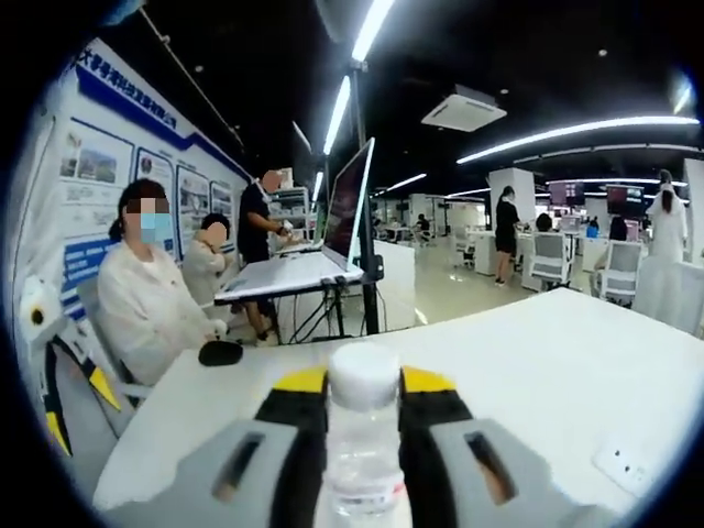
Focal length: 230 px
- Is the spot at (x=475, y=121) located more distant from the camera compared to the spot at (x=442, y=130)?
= no
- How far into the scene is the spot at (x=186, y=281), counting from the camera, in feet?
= 4.0
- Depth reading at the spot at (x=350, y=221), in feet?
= 1.4
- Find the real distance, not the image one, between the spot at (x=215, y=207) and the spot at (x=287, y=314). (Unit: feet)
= 8.1
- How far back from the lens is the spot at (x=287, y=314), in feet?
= 6.0
